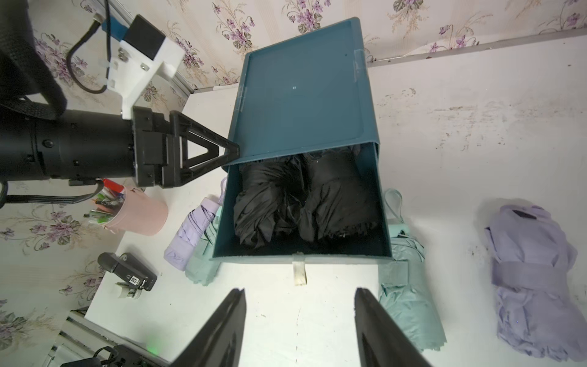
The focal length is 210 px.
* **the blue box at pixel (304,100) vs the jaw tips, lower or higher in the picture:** Higher
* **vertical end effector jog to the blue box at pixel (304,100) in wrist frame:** Up 5.9 cm
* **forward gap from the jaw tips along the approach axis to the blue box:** 20.9 cm
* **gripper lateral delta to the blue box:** Right 1.0 cm
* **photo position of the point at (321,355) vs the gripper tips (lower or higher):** Lower
